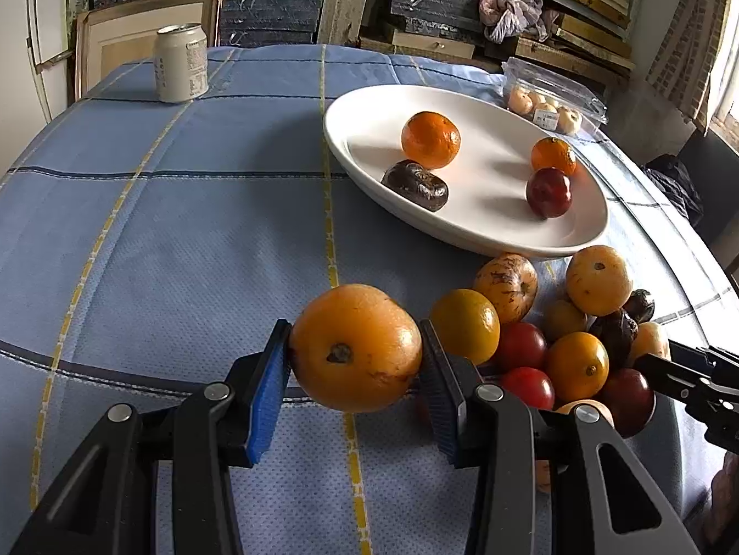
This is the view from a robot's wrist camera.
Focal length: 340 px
> Starting at the red fruit located at (549, 196) in the picture, which direction, right or left, leads horizontally to the orange fruit located at (354, 345)?
(A) left
(B) right
(A) left
> With y measured upward from the image's bottom edge, which of the red fruit located at (549, 196) or the orange fruit located at (354, 345) comes first when sorting by y ascending?
(A) the orange fruit
(B) the red fruit
(A) the orange fruit
> In a top-to-bottom list of what's in the photo, would the orange fruit located at (354, 345) be placed after the red fruit located at (549, 196)?
(A) yes
(B) no
(A) yes
> If this photo were rotated a quarter turn counterclockwise, would the red fruit located at (549, 196) end up below or above the orange fruit located at (354, 345)?
(A) above
(B) below
(A) above
> With fake shallow focus locked on the nearest part of the scene, which of the orange fruit located at (354, 345) or the red fruit located at (549, 196) would look softer?
(A) the red fruit
(B) the orange fruit
(A) the red fruit
